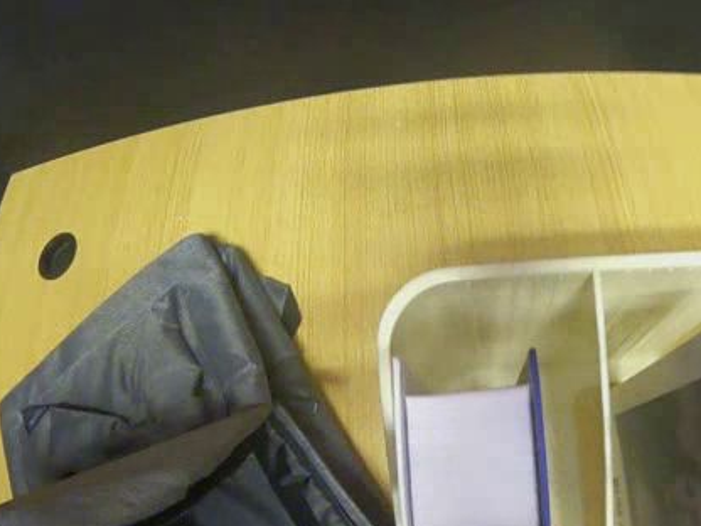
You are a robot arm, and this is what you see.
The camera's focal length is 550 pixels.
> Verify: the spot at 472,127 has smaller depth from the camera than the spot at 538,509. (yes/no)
No
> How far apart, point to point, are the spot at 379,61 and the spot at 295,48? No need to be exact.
3 inches
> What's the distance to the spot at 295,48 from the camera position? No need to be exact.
18 inches
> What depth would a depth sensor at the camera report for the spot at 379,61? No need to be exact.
19 inches
